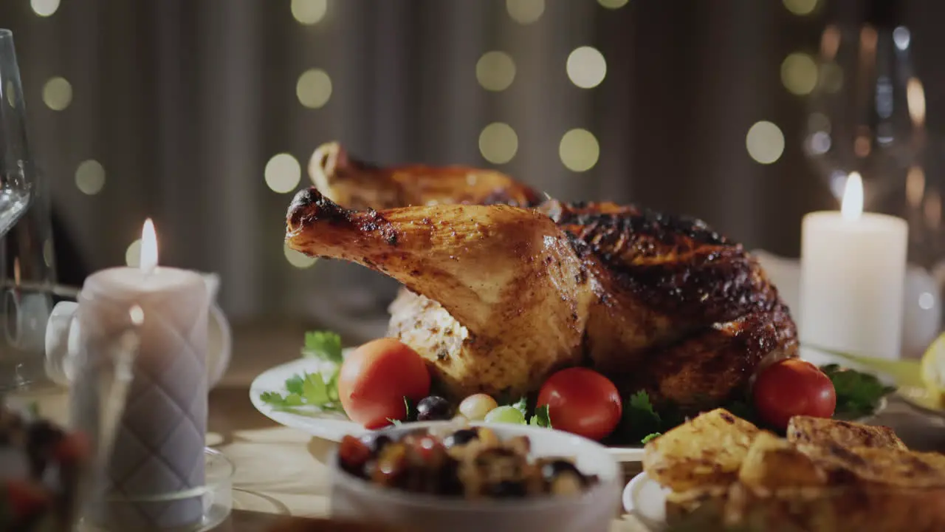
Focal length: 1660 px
* **the roasted turkey located at (547, 283) / the turkey drumstick located at (468, 279) distance (millimeters):** 48
* **range to the roasted turkey located at (547, 283) (millimeters):** 911
* **the white pillar candle located at (151, 391) camera range (millimeters):** 755
* **the white ceramic dish located at (344, 425) z-depth (millimeters):** 893
* **distance from pixel (188, 297) to the white pillar candle located at (151, 391) (millimeters):** 46
* **depth of the turkey drumstick located at (468, 279) (millimeters):** 889
